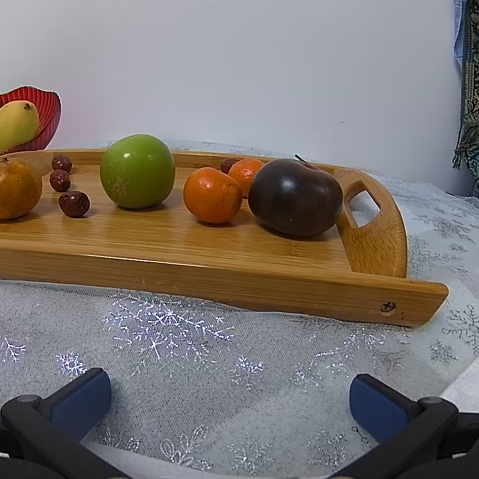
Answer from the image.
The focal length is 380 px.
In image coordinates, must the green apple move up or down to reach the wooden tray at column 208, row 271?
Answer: down
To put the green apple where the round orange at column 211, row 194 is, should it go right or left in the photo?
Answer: right
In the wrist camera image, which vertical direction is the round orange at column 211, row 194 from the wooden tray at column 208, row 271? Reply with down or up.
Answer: up
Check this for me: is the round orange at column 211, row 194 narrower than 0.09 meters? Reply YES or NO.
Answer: YES
